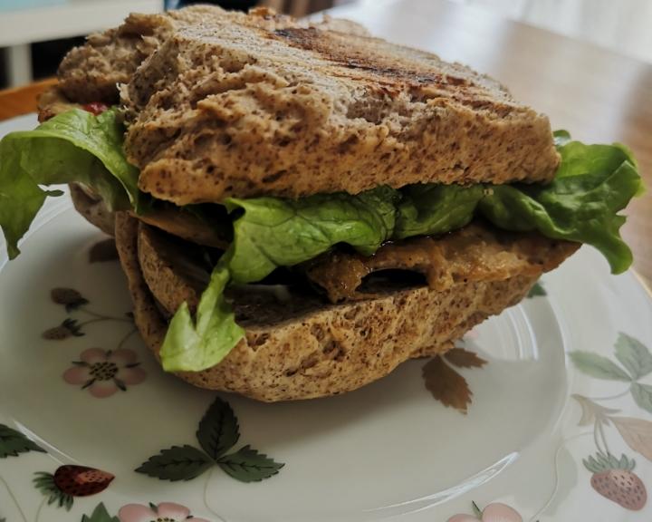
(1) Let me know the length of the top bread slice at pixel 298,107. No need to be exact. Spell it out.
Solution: eleven centimetres
